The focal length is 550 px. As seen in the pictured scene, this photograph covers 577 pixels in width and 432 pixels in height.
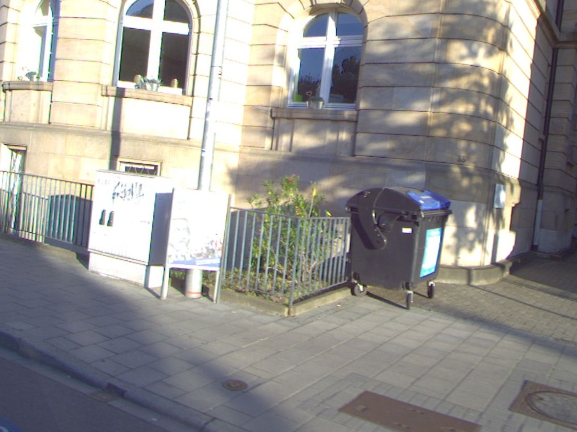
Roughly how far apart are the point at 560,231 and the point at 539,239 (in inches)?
29.8

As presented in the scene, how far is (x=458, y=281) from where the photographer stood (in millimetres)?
8807

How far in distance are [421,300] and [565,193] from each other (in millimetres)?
8180

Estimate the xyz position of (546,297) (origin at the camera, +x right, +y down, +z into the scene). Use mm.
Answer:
(4076, 1236, 8667)

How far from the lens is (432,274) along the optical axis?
736 centimetres

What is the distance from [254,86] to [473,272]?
18.0ft

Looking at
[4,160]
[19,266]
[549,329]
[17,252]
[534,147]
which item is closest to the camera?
[549,329]

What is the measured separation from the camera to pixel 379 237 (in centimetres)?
692

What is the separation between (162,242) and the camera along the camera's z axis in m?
7.09

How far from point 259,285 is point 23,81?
7.98m

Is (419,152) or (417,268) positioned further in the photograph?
(419,152)

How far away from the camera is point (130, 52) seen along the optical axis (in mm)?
16739

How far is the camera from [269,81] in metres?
11.0

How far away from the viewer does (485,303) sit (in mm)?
7838

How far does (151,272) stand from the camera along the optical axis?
276 inches

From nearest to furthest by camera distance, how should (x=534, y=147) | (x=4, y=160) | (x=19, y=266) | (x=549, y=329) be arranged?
1. (x=549, y=329)
2. (x=19, y=266)
3. (x=4, y=160)
4. (x=534, y=147)

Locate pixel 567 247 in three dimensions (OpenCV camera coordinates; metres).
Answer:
(7.53, 0.82, 14.78)

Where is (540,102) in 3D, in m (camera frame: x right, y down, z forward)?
(5.69, -2.47, 12.33)

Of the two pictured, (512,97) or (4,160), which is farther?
(4,160)

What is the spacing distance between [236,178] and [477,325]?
6.06 meters

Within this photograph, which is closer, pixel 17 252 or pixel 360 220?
pixel 360 220

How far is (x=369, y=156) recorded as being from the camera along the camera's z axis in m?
9.75

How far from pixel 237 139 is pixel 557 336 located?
7006 mm
